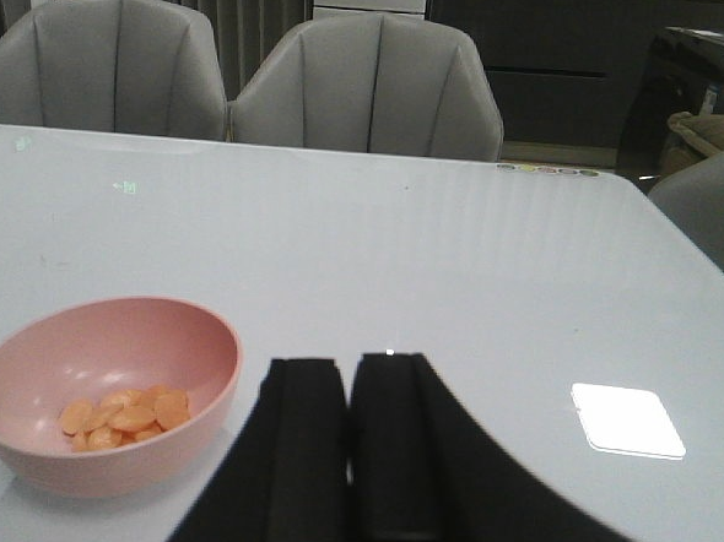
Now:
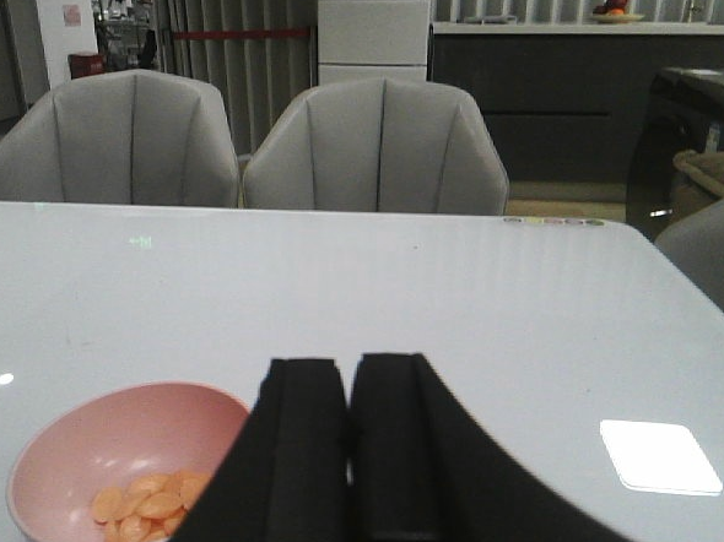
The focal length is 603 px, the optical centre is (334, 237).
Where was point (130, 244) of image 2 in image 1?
[111, 169]
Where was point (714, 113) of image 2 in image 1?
[712, 75]
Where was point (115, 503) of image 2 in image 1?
[86, 415]
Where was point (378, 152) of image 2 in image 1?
[372, 93]
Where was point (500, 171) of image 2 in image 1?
[495, 117]
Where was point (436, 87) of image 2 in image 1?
[435, 27]
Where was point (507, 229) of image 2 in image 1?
[499, 178]
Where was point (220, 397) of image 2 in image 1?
[199, 314]
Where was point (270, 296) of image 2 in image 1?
[255, 226]
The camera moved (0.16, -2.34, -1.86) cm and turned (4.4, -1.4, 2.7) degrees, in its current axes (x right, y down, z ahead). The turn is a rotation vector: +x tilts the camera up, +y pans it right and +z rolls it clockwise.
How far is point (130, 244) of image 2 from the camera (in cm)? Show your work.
Same point in image 1: (111, 169)
Lens distortion: small
Corrected for the turn = (111, 169) rotated by (-4.4, 1.4, -2.7) degrees = (127, 226)
Parallax in y = 226 - 244 = -18 px
Pixels from centre = 226 - 237 = -11 px
Depth = (focal length * move down - pixels from centre * move ahead) / parallax = (603 * (-2.34) - (-11) * (-1.86)) / (-18) = (-1411.02 - 20.46) / (-18) = -1431.48 / (-18) = 79.5 cm
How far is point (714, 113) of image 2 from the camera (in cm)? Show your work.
Same point in image 1: (712, 75)
Lens distortion: small
Corrected for the turn = (712, 75) rotated by (-4.4, 1.4, -2.7) degrees = (719, 104)
Parallax in y = 104 - 113 = -9 px, too small to triangulate
Estimated depth: about 163.8 cm
